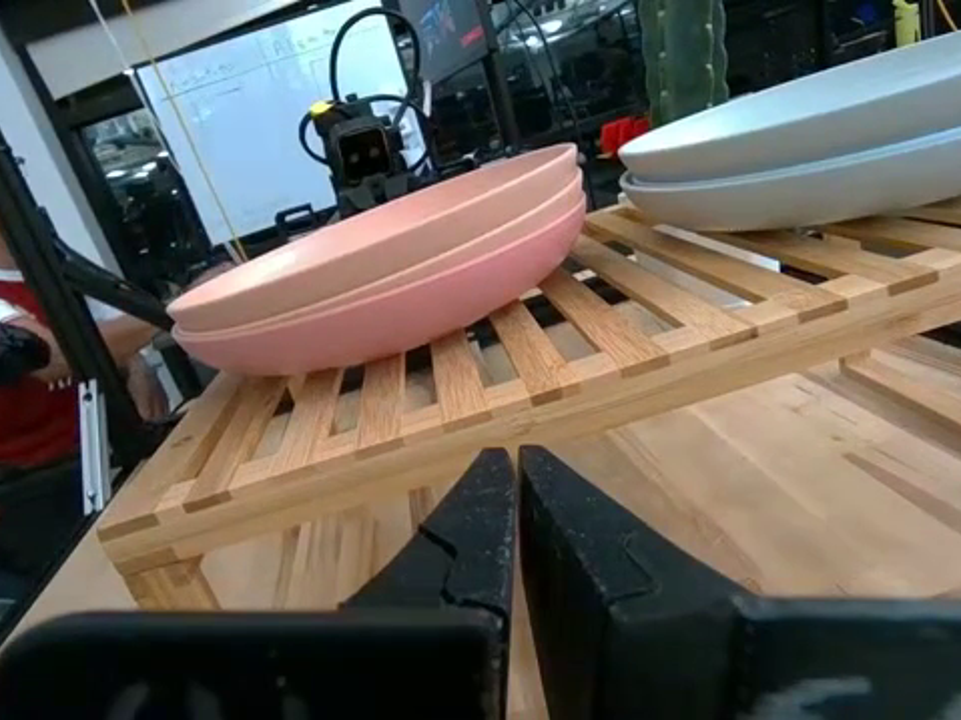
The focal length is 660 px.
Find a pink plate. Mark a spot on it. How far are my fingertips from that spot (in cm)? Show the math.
Where the fingertips would meet: at (510, 475), depth ≈ 10.9 cm
Pink plate: at (442, 217), depth ≈ 21.2 cm
Forward = object depth - fingertip depth = 21.2 - 10.9 = 10.3 cm
Right of the fingertips ≈ -1.2 cm
Down from the fingertips ≈ -6.6 cm
Straight-line distance = √(forward² + right² + down²) = √(10.3² + (-1.2)² + (-6.6)²) = 12.3 cm
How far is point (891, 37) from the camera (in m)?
2.929
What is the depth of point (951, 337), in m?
0.470
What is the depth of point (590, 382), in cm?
19.0
